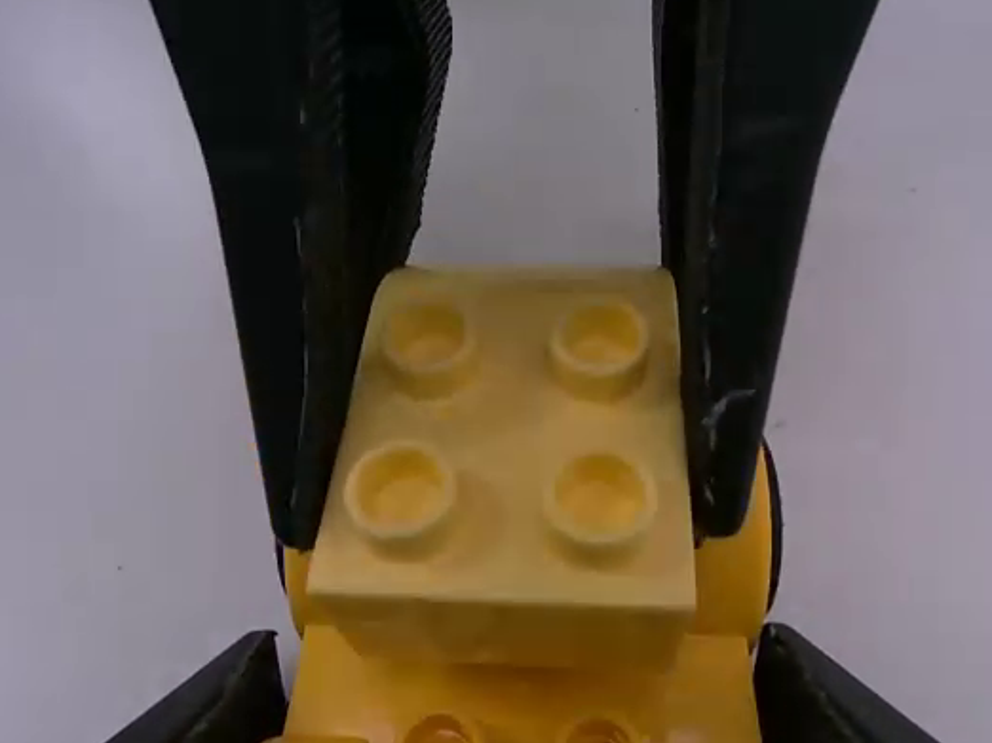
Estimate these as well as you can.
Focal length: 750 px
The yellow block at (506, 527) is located 1.5 inches from the end effector's fingertips.
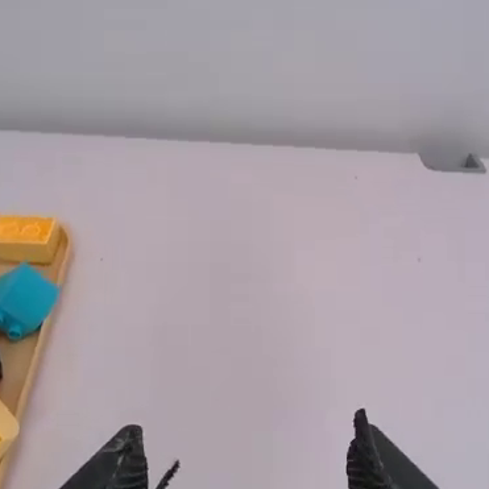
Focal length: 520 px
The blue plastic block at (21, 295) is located 10.7 inches from the end effector's fingertips.
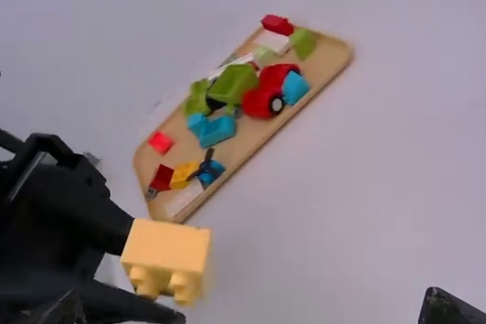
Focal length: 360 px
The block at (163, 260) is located 2.1 inches from the end effector's fingertips.
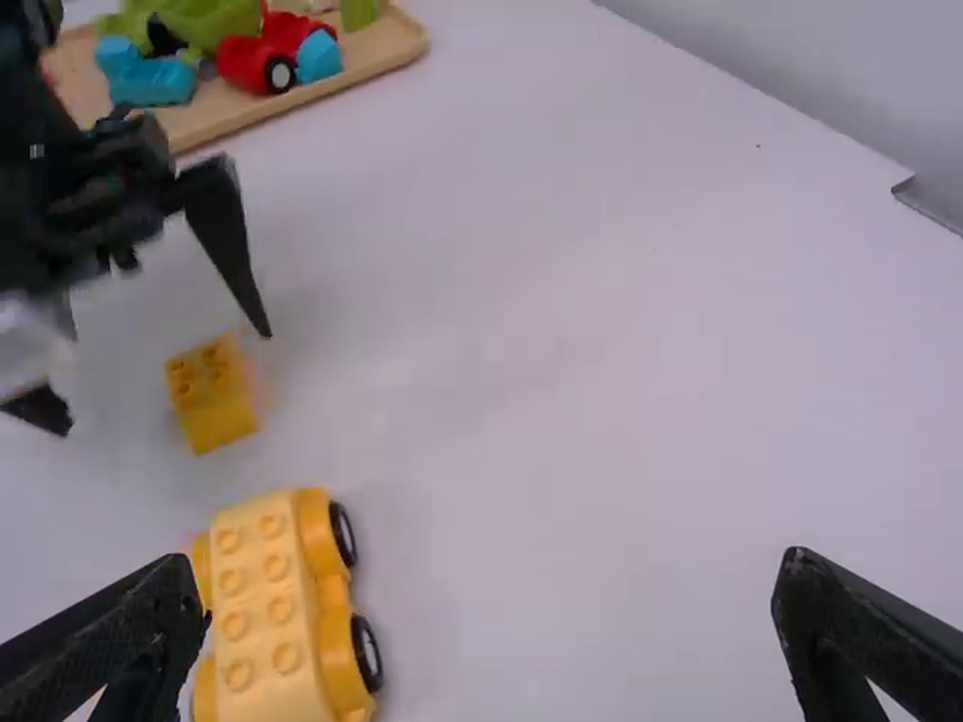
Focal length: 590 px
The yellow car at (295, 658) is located 5.2 inches from the end effector's fingertips.
